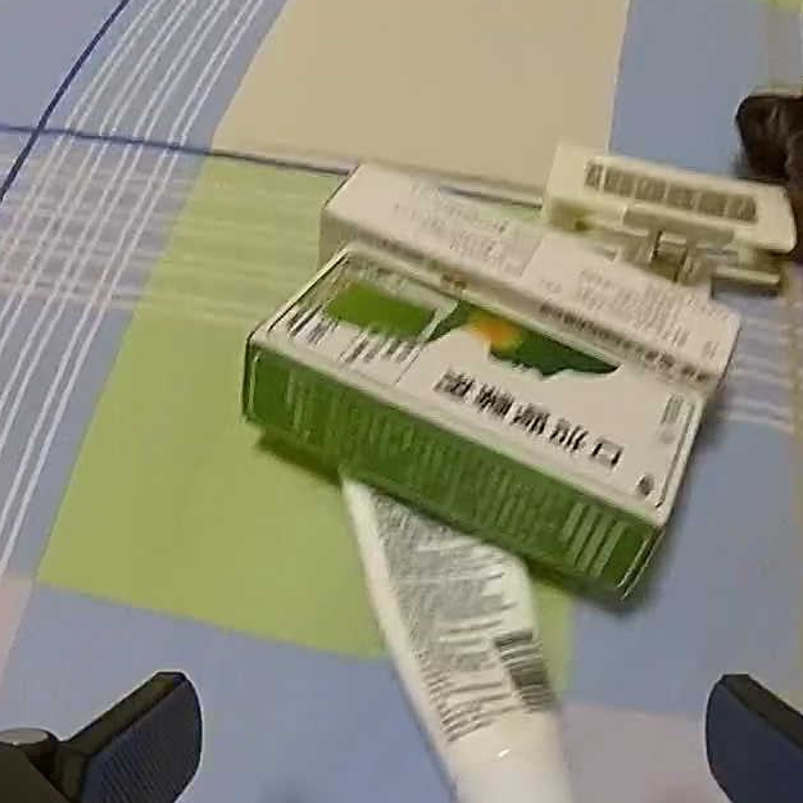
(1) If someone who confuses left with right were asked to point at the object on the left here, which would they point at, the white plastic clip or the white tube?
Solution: the white plastic clip
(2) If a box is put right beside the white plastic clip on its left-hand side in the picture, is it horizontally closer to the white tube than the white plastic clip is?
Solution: yes
